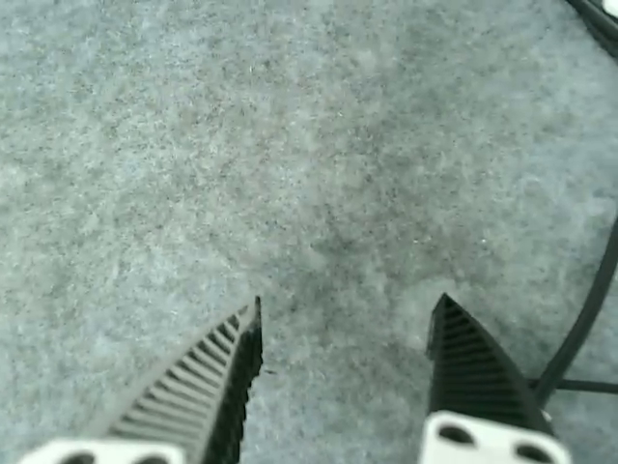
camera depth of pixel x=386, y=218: 6.4 inches
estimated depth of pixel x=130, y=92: 7.1 inches
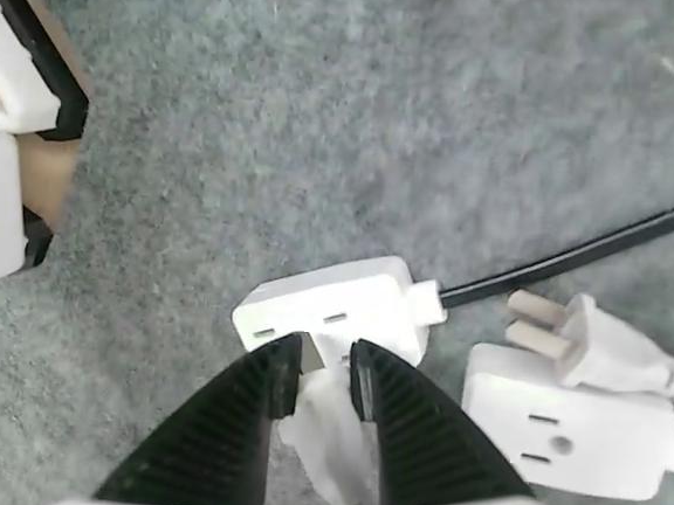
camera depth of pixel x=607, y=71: 4.6 inches
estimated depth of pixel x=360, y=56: 5.1 inches
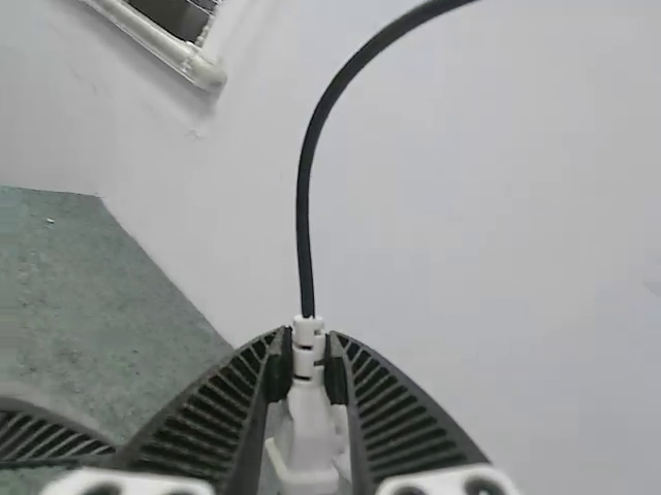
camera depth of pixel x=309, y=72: 20.2 inches
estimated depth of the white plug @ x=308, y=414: 4.6 inches
